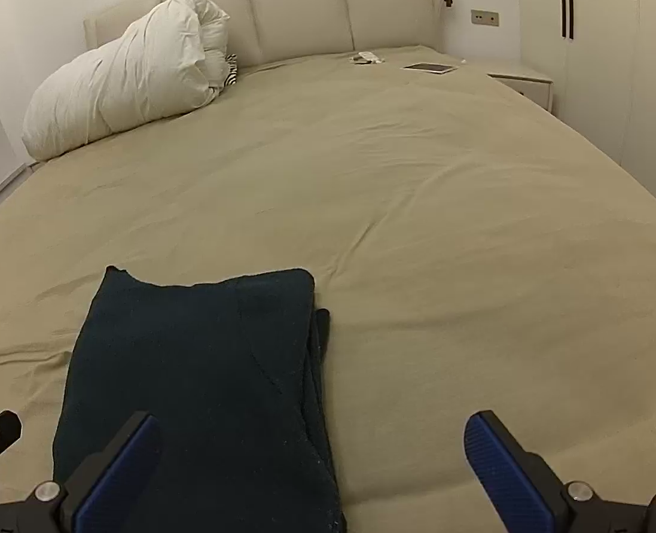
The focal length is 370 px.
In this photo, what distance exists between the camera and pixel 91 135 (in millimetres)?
1104

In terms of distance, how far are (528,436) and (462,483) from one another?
57mm

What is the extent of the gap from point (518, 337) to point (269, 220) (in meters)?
0.318

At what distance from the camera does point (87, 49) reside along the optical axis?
1.477m

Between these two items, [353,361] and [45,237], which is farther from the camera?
[45,237]

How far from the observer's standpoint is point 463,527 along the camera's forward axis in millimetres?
162

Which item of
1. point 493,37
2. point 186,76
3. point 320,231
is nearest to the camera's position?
point 320,231

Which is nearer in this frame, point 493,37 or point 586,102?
point 586,102

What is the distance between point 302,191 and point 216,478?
39.1 cm

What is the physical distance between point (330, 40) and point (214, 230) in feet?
5.017

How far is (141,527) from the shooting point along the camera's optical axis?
6.77 inches

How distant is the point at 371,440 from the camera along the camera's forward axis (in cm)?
21.8

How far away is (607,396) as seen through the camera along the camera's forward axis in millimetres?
207

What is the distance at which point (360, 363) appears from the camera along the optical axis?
268 millimetres

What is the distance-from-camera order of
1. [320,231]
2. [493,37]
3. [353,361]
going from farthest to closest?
1. [493,37]
2. [320,231]
3. [353,361]

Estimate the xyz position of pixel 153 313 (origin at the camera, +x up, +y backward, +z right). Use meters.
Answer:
(-0.044, -0.334, -0.173)

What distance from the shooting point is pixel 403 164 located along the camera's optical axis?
1.724 ft

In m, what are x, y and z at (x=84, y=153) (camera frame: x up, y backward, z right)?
(0.429, -1.058, -0.856)

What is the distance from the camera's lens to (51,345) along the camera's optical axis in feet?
1.119

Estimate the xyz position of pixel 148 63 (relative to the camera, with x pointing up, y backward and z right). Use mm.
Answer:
(687, -976, -575)

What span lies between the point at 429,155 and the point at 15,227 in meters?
0.964

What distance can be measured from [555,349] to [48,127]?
1.595 metres

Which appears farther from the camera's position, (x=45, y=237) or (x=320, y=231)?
(x=45, y=237)
